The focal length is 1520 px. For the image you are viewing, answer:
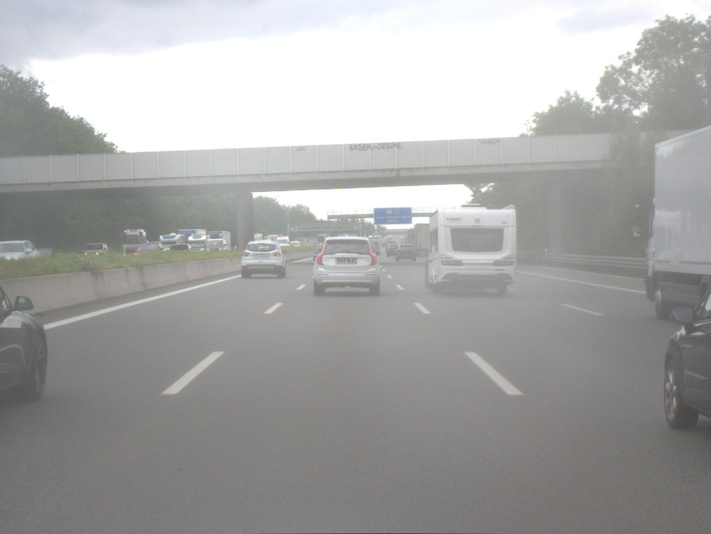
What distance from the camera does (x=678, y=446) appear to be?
11188 mm

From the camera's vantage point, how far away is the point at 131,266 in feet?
145

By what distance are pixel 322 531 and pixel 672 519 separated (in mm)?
1935

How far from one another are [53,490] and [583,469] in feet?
11.2

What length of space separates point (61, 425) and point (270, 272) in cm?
5293

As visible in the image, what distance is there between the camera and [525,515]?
27.7ft

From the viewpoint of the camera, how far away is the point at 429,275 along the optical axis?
140ft

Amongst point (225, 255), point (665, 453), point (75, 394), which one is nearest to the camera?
point (665, 453)

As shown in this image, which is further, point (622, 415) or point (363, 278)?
point (363, 278)

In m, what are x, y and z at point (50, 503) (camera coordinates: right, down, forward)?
(-1.76, 1.36, 8.83)

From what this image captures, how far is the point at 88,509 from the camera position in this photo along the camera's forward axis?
865cm

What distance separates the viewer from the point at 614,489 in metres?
9.22

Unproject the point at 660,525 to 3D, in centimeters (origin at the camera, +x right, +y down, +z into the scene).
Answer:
(165, 139, 823)

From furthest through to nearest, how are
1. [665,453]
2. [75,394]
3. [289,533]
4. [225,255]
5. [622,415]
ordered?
[225,255]
[75,394]
[622,415]
[665,453]
[289,533]

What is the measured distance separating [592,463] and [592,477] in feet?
2.17

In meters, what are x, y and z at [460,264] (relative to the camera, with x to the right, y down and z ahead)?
(2.93, -0.08, 42.50)

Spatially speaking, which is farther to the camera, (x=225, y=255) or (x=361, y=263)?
(x=225, y=255)

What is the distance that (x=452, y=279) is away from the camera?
42.8 meters

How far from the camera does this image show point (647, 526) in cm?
806

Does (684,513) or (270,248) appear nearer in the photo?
(684,513)

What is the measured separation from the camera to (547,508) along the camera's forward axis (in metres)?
8.69

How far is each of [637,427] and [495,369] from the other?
5.73m

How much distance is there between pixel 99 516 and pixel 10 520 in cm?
47
